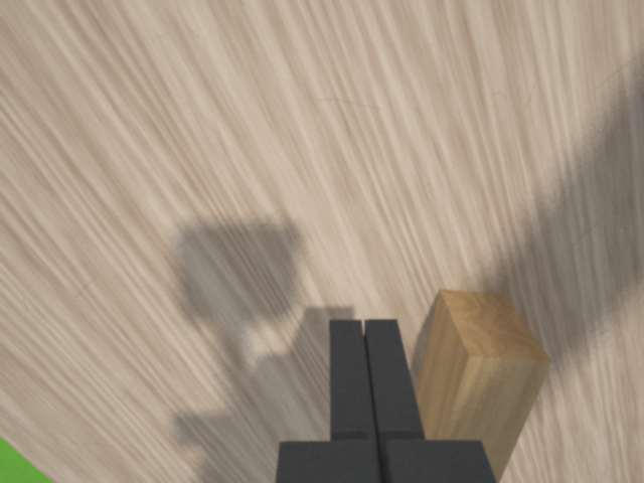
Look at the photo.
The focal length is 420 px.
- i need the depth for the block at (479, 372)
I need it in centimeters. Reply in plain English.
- Seen from the camera, the block at (479, 372) lies at a depth of 15.2 centimeters.
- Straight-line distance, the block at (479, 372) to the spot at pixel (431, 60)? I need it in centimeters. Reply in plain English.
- The 3D distance between the block at (479, 372) and the spot at pixel (431, 60) comes to 11.1 centimeters.
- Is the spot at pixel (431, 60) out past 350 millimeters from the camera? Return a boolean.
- false
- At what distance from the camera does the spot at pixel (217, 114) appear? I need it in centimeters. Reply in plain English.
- The z-distance from the camera to the spot at pixel (217, 114) is 15.2 centimeters.
